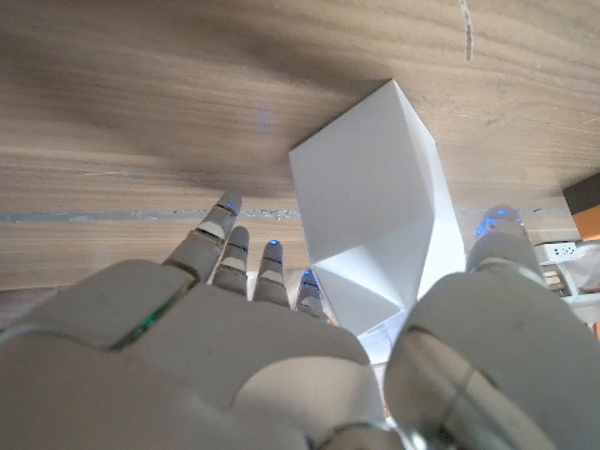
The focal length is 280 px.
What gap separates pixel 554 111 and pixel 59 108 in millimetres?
299

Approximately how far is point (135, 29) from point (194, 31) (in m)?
0.021

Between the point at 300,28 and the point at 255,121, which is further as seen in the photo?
the point at 255,121

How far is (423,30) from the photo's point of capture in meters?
0.125

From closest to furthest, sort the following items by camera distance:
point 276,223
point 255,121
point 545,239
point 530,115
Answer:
point 255,121 → point 530,115 → point 276,223 → point 545,239

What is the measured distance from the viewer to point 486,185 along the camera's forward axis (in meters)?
0.295

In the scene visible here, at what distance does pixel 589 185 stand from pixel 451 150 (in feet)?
0.783

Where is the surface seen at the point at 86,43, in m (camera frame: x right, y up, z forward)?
(-0.082, 0.065, 0.115)

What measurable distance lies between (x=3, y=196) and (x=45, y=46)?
144mm

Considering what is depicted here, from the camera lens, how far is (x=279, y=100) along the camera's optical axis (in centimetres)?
15.3

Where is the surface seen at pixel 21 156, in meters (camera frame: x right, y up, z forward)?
(-0.157, 0.035, 0.169)

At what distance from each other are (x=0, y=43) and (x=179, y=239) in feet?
0.733

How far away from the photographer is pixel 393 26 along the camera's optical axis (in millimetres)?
122

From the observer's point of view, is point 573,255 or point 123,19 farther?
point 573,255

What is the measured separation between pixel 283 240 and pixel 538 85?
28.6 cm

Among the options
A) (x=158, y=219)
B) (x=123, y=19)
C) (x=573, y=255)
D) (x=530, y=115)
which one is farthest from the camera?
(x=573, y=255)

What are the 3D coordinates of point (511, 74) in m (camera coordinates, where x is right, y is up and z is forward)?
(0.120, 0.079, 0.155)

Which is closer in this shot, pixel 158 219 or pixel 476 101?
pixel 476 101

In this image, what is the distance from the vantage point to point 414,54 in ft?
0.445

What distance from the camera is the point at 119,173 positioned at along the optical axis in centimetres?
19.4

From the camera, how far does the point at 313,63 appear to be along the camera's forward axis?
134mm

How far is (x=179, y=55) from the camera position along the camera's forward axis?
0.124 m

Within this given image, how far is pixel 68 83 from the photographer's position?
0.130m
